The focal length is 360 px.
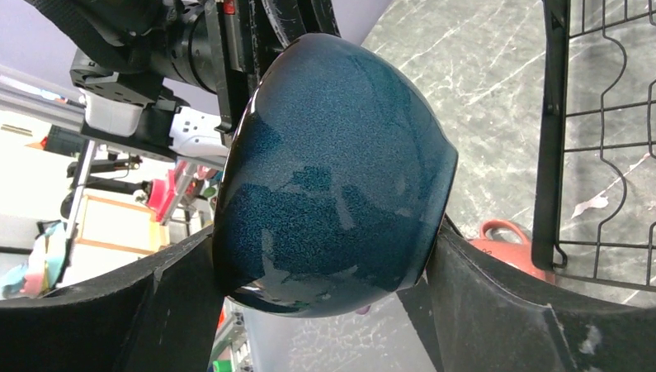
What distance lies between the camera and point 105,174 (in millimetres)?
1289

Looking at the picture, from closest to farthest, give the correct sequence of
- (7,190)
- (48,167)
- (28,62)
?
(28,62) < (7,190) < (48,167)

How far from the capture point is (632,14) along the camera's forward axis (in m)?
0.34

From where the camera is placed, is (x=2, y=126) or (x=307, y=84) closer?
(x=307, y=84)

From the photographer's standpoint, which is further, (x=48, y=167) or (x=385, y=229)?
(x=48, y=167)

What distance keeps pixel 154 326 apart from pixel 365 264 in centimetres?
5.9

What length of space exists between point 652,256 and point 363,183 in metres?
0.33

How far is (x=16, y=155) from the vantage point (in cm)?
303.4

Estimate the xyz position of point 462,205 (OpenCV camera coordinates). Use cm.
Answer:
(17.0, 2.4, 44.6)

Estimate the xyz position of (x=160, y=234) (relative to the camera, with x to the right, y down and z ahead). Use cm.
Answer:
(-142.9, 41.1, 311.1)

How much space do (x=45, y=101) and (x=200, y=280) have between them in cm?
68.9

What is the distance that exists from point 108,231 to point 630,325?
3.34 metres

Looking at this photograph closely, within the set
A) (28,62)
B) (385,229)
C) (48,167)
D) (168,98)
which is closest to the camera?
(385,229)

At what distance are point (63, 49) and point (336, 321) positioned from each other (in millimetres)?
621

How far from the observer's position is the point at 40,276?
96.45 inches

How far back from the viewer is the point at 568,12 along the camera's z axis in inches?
14.02

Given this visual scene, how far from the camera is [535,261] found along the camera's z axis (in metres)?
0.30

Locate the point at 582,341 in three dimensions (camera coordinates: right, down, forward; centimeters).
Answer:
(3.5, 2.1, 4.8)

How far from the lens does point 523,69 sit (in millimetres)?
423

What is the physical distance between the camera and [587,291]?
1.059 feet

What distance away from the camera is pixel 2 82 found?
2.010ft

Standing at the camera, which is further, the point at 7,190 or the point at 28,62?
the point at 7,190

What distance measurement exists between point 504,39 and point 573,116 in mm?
149
